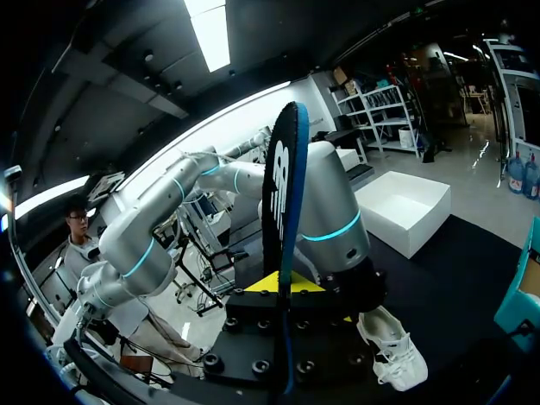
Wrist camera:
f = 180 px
Prompt: Let me know whether the spot at pixel (327, 132) is farther from the camera than 7 feet. Answer yes or no.
Response: Yes

Prompt: Work out how far the spot at pixel (210, 315) is from the spot at pixel (160, 149).
Response: 14.0 feet

Prompt: How far are the spot at pixel (336, 131) and the spot at pixel (215, 209) from each other?
Response: 11.1 feet

Prompt: How far away does the spot at pixel (215, 209) sit from the point where this was shot?
Response: 12.3 feet

